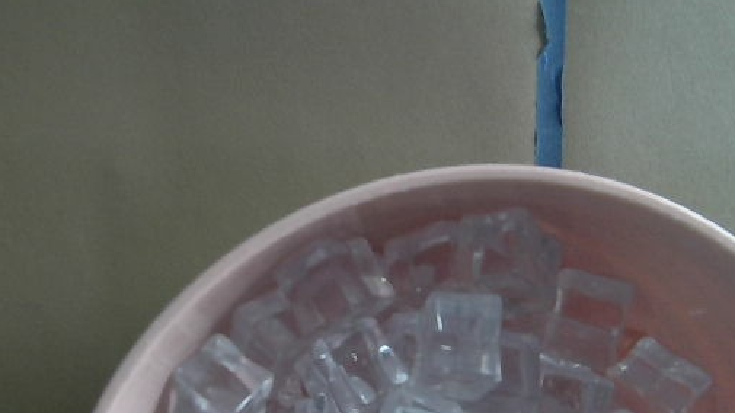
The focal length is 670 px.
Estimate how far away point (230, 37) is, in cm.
24.0
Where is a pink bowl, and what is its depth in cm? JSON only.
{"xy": [712, 300], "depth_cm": 17.6}
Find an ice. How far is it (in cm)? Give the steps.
Location: (667, 380)
Endpoints: (643, 398), (675, 357)
Span in pixels = √((675 − 643)² + (398 − 357)²) = 52 px
Physical span ≈ 1.6 cm
Depth = focal length × physical span ÷ span in pixels = 670 × 1.6 ÷ 52 = 20.6 cm
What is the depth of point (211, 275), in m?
0.15
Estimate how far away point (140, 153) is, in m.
0.24
